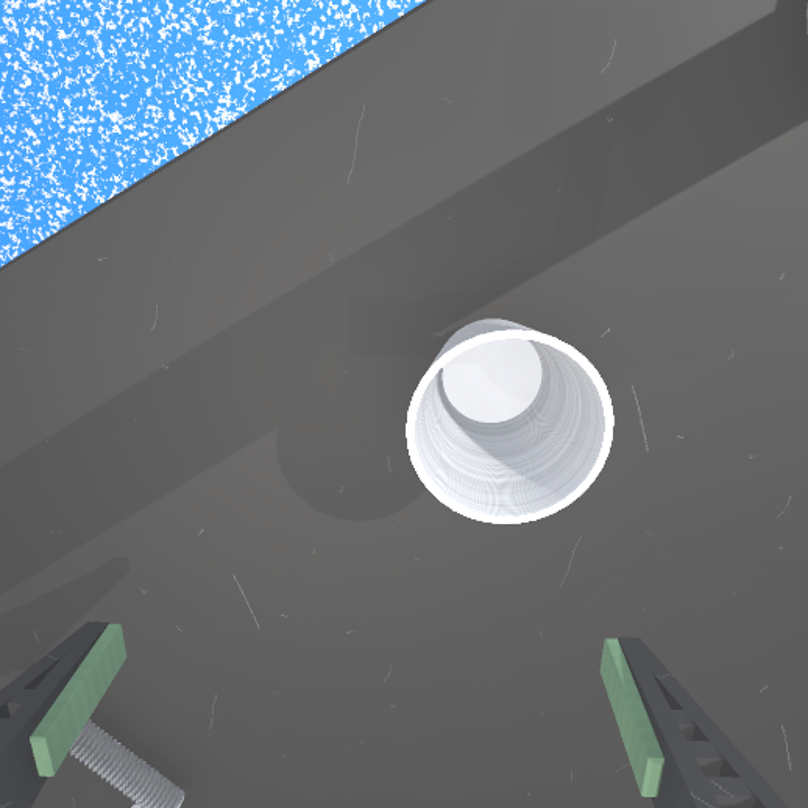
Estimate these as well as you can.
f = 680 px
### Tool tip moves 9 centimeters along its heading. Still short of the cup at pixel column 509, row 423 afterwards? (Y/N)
Y

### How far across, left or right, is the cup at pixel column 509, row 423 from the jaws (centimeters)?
The left/right gap between the gripper fingers and the cup at pixel column 509, row 423 measures 5 centimeters right.

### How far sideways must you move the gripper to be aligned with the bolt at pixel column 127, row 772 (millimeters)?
Centering the tool tip on the bolt at pixel column 127, row 772 calls for a sideways translation of 160 millimeters left.

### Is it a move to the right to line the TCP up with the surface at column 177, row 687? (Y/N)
N

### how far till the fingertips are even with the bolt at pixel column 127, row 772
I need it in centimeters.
The forward distance from the fingertips along the approach axis to the bolt at pixel column 127, row 772 is 19 centimeters.

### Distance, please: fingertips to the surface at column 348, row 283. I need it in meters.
Measured at the fingertips, my distance to the surface at column 348, row 283 is 0.22 meters.

